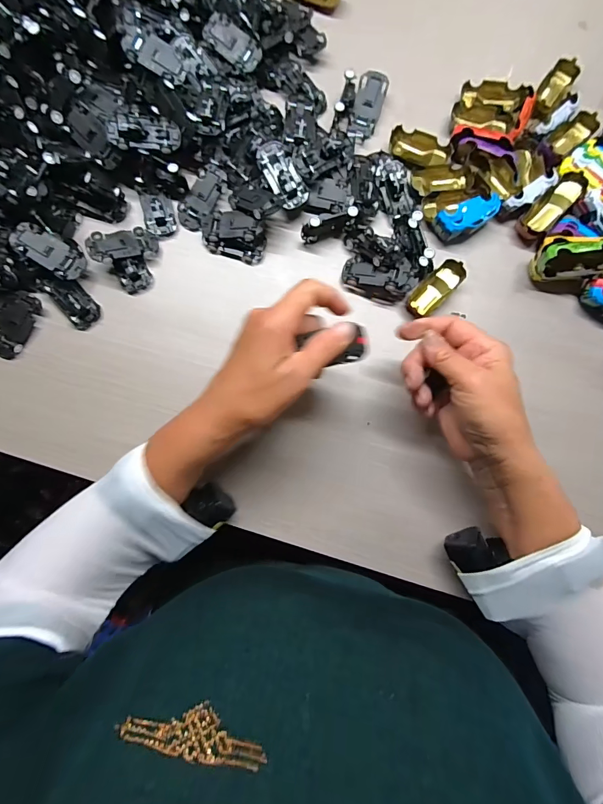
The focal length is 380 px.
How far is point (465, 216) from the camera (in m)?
0.370
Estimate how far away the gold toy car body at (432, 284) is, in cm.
38.6
